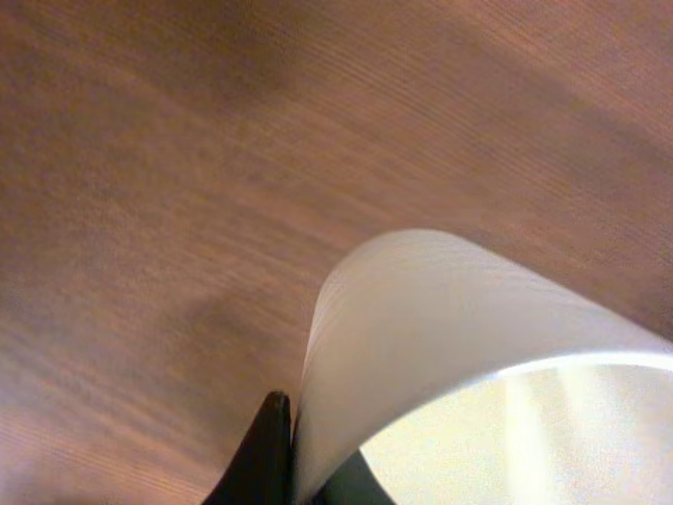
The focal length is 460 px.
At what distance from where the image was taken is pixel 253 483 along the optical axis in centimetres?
5.9

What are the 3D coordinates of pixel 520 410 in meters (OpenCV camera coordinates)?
(0.045, 0.039, 0.116)

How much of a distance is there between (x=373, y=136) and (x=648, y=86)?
0.488ft

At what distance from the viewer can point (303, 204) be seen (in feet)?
0.73

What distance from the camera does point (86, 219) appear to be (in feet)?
0.68

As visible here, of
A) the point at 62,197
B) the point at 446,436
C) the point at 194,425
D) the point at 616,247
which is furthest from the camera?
the point at 616,247

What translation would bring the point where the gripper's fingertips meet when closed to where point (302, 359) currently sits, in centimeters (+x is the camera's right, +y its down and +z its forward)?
(-1.0, 2.1, 13.9)

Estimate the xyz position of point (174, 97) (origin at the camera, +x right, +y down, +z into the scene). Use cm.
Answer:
(-7.6, -7.2, 20.7)

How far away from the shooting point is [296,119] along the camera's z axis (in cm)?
21.8

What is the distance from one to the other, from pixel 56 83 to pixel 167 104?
0.164ft

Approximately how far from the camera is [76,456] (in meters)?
0.22

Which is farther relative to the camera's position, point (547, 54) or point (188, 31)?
point (547, 54)

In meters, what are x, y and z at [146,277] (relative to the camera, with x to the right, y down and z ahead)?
(-0.093, 0.012, 0.215)

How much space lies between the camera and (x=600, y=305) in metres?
0.26

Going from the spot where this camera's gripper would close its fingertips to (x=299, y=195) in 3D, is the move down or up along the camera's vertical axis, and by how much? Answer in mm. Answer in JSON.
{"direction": "up", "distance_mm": 62}

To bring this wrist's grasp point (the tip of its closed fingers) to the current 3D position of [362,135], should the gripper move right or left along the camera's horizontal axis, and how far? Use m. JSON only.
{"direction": "right", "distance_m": 0.020}

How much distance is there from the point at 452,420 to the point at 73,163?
19.3 centimetres

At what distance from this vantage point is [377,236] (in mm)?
232

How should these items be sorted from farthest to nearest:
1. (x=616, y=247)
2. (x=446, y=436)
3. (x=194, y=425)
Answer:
(x=616, y=247)
(x=194, y=425)
(x=446, y=436)

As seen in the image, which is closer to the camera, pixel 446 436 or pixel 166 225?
pixel 446 436

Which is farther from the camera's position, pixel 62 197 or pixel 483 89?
pixel 483 89

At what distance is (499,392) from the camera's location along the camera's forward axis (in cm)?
12.5

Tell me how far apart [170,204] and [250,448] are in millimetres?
168

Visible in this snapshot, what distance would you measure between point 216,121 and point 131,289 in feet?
0.30

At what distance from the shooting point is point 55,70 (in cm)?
19.7

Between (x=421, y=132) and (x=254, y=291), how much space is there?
114mm

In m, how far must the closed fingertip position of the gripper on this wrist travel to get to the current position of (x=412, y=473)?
0.04
